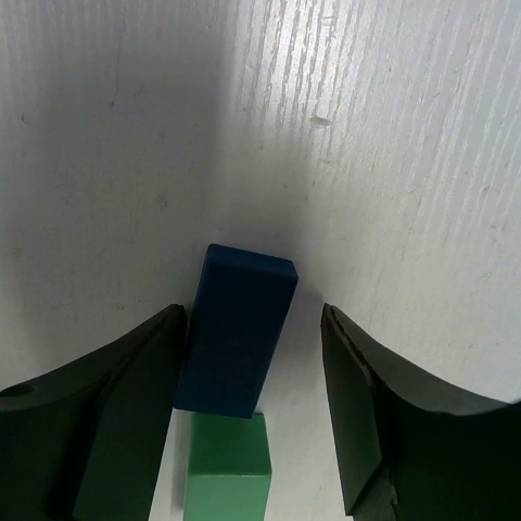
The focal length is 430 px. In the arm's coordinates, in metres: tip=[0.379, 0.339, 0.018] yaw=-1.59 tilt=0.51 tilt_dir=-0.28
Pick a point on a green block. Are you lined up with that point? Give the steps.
Green block: at (228, 485)
Going straight down, the gripper lands at: (252, 314)
Error right in the picture: about -0.012 m
Error up in the picture: about -0.054 m
Picture right, in the arm's axes = (cos(yaw), sin(yaw)) = (cos(-1.59), sin(-1.59)) = (-0.019, -1.000)
Picture up, in the arm's axes = (-sin(yaw), cos(yaw)) = (1.000, -0.019)
Move = error right * picture right + error up * picture up = -0.012 * (-0.019, -1.000) + (-0.054) * (1.000, -0.019) = (-0.054, 0.013) m
New position = tip + move = (0.379, 0.339) + (-0.054, 0.013) = (0.325, 0.352) m
Distance to move = sqrt((-0.054)^2 + 0.013^2) = 0.056 m
Lined up (within 0.02 m)? 0.056 >= 0.02, so no
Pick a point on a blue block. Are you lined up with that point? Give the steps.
Blue block: at (244, 288)
Going straight down, the gripper lands at: (252, 314)
Error right in the picture: about -0.003 m
Error up in the picture: about 0.016 m
Picture right, in the arm's axes = (cos(yaw), sin(yaw)) = (cos(-1.59), sin(-1.59)) = (-0.019, -1.000)
Picture up, in the arm's axes = (-sin(yaw), cos(yaw)) = (1.000, -0.019)
Move = error right * picture right + error up * picture up = -0.003 * (-0.019, -1.000) + 0.016 * (1.000, -0.019) = (0.016, 0.003) m
New position = tip + move = (0.379, 0.339) + (0.016, 0.003) = (0.395, 0.342) m
Distance to move = sqrt(0.016^2 + 0.003^2) = 0.016 m
Lined up (within 0.02 m)? 0.016 < 0.02, so yes
